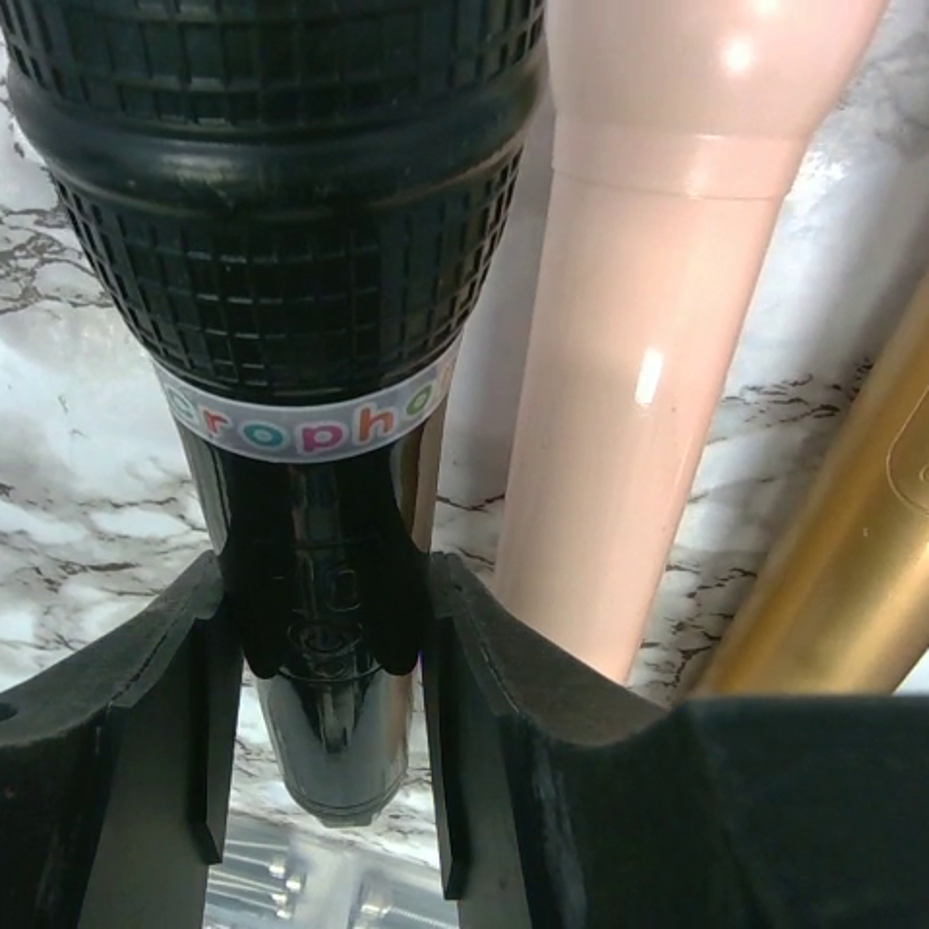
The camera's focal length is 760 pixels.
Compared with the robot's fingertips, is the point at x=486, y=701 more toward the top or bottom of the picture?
The point at x=486, y=701 is nearer the bottom of the picture than the robot's fingertips.

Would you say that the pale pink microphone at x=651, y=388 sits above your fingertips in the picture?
Yes.

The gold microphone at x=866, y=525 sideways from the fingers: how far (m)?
My estimate is 0.098 metres right.

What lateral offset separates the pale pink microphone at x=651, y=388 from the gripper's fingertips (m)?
It's 0.052 metres right.

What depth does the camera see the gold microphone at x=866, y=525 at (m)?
Approximately 0.138 metres.

